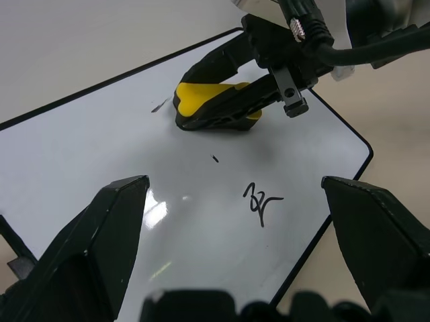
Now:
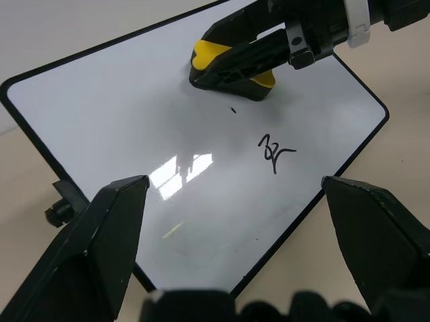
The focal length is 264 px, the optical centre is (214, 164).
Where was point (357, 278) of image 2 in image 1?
on the gripper
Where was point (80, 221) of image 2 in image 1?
on the gripper
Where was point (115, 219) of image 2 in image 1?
on the gripper
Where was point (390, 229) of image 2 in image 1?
on the gripper
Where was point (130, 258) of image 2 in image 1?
on the gripper
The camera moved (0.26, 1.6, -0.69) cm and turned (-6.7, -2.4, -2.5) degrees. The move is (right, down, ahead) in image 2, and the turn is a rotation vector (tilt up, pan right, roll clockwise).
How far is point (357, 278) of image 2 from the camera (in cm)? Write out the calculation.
Match in image 1: it moves with the camera, so can't triangulate
Estimated depth: about 8.0 cm
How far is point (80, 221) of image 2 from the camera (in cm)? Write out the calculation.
Match in image 1: it moves with the camera, so can't triangulate
Estimated depth: about 6.5 cm
